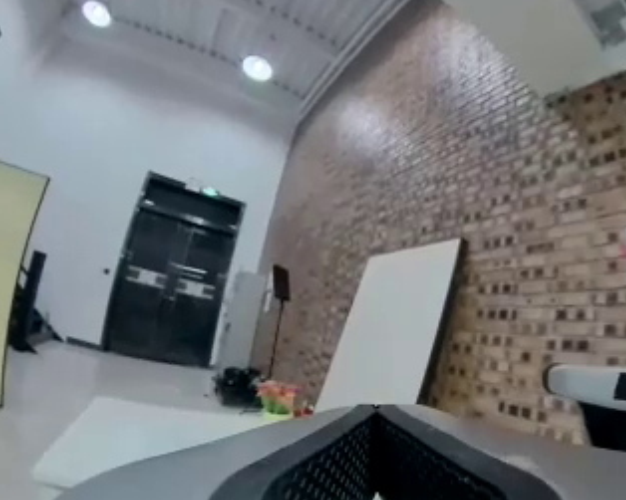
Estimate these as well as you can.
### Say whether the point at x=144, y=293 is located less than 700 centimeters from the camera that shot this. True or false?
true

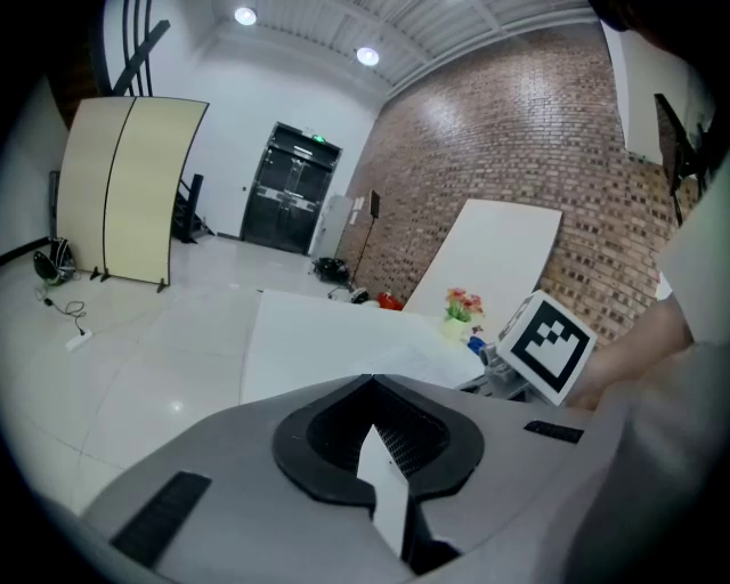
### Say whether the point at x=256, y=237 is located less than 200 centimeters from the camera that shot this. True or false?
false

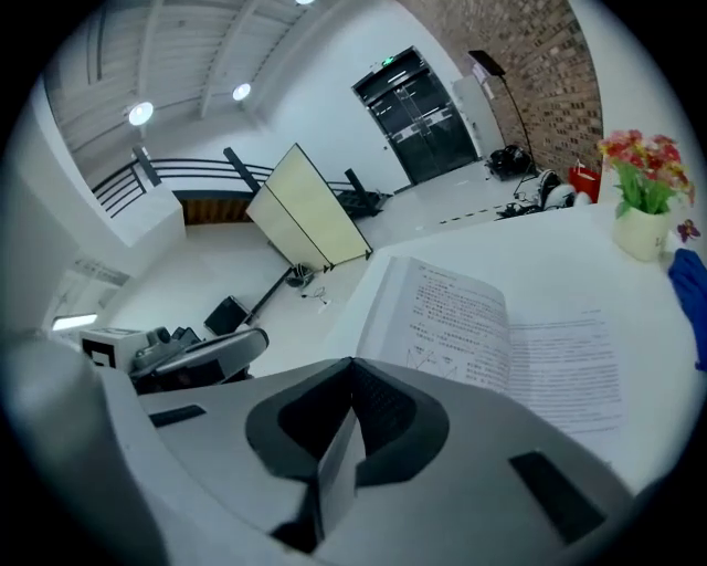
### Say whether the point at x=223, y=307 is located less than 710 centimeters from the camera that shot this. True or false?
true

